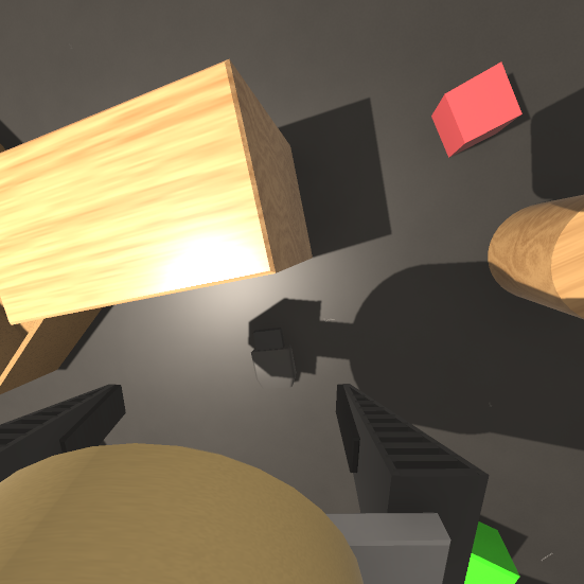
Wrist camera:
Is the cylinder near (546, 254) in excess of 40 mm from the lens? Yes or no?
Yes
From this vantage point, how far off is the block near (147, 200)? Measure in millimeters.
About 84 mm
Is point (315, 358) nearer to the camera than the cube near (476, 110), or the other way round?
The cube near (476, 110)
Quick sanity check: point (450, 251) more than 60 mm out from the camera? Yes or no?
Yes
